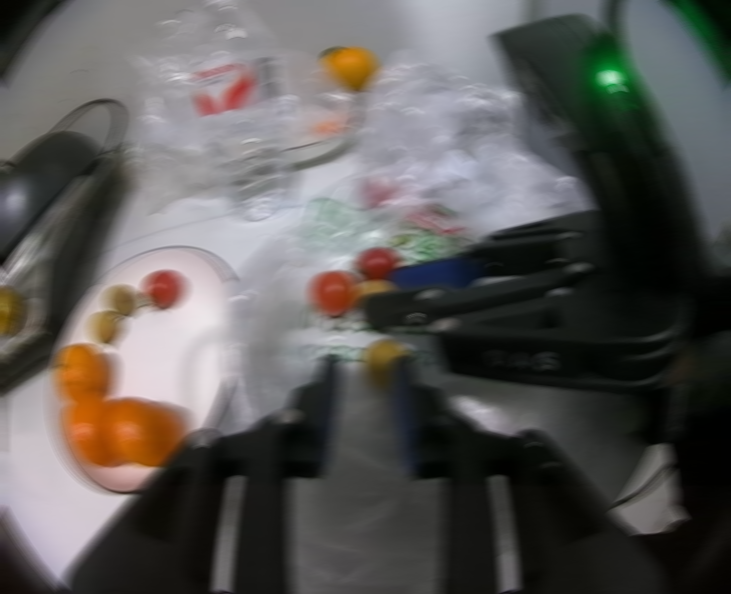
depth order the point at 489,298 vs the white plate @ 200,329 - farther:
The white plate @ 200,329.
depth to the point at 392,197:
19.7 cm.
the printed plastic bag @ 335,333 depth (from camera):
16.8 cm.
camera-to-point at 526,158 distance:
19.3 cm.
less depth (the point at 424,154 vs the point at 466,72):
The point at 424,154.
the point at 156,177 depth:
24.2 cm.
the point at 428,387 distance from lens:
9.6 cm.
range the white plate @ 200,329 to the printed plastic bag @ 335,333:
9.0 cm.
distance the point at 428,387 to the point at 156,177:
35.1 cm.
